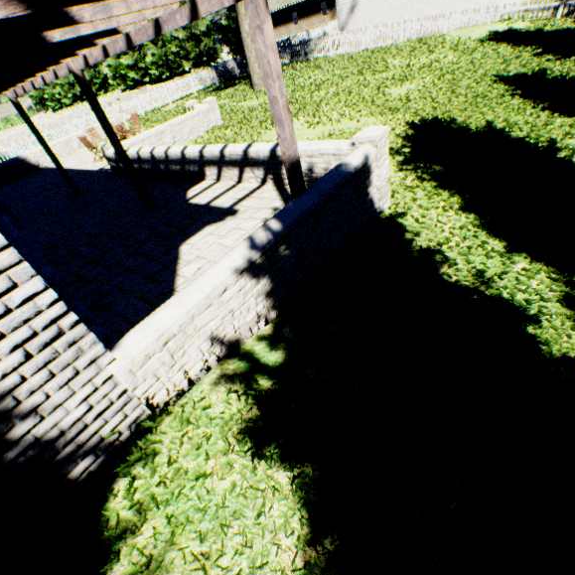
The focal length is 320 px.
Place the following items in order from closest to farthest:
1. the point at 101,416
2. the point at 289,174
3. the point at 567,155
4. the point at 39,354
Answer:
the point at 39,354, the point at 101,416, the point at 289,174, the point at 567,155

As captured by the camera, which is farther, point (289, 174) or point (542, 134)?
point (542, 134)

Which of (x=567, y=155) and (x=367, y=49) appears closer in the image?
(x=567, y=155)

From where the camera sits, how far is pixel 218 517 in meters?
2.42

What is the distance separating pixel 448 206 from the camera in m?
6.35

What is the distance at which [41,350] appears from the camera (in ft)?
7.37

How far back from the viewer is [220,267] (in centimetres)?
341

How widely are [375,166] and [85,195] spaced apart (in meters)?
9.69

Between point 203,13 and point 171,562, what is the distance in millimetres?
5315

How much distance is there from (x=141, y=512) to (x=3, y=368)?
1.48 meters

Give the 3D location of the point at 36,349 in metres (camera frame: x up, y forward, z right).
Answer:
(-0.44, 2.22, -1.80)

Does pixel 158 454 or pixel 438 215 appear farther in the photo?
pixel 438 215

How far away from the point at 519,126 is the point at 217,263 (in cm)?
929

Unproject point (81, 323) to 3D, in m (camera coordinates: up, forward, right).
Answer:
(-0.28, 2.42, -1.59)

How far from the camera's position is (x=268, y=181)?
23.4 feet

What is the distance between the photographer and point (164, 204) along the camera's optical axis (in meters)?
7.92

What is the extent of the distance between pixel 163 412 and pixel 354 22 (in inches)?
1123

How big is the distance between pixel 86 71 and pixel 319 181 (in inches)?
2311

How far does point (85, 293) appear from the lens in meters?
5.40

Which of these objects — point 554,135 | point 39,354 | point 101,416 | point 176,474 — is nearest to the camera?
point 39,354

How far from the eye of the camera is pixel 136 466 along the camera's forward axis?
277 centimetres

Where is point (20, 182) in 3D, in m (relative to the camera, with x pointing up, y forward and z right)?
(5.18, 15.49, -13.16)

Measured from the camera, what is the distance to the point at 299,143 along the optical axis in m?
6.14
